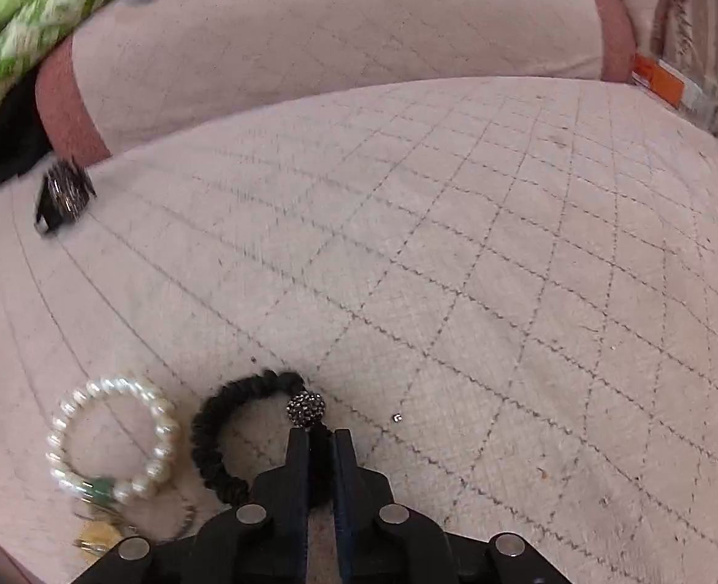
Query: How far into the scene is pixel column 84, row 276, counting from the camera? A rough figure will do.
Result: 8 inches
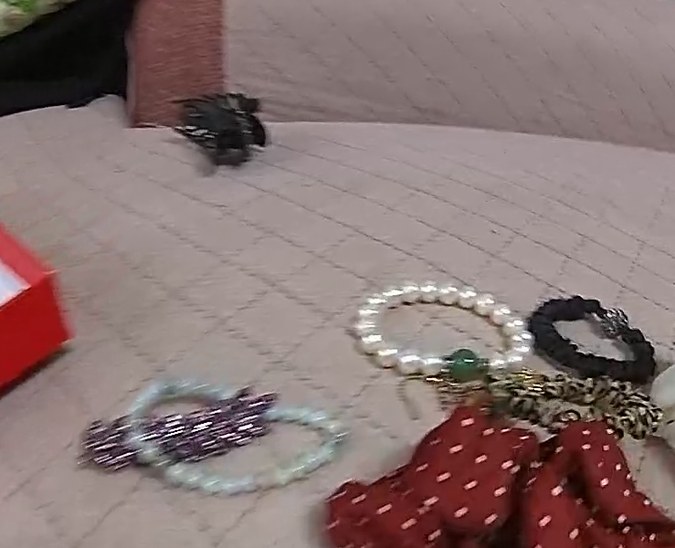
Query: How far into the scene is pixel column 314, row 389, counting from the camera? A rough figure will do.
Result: 8 inches
